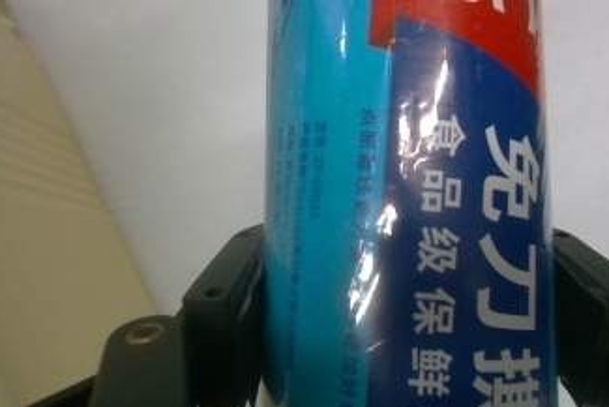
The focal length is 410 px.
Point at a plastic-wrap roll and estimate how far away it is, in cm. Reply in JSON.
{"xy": [411, 364], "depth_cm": 5.9}
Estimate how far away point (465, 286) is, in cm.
6.1
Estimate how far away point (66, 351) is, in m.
0.158
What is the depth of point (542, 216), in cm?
6.9
